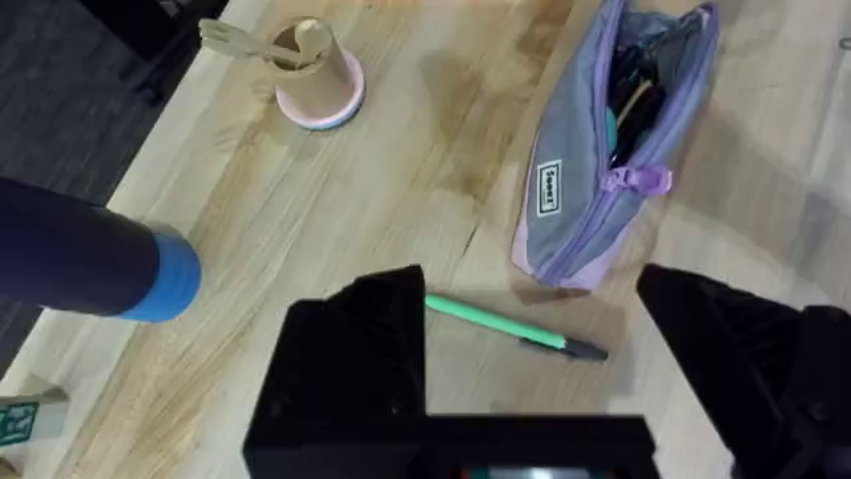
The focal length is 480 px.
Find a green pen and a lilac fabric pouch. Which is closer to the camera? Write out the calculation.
Green pen: at (580, 350), depth ~ 36.3 cm
Lilac fabric pouch: at (587, 197), depth ~ 30.9 cm
Comparison: 30.9 < 36.3
Answer: lilac fabric pouch
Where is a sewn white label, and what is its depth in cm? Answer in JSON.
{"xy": [548, 168], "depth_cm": 35.3}
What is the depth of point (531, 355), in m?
0.37
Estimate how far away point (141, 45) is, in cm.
132.2
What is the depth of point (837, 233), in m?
0.37
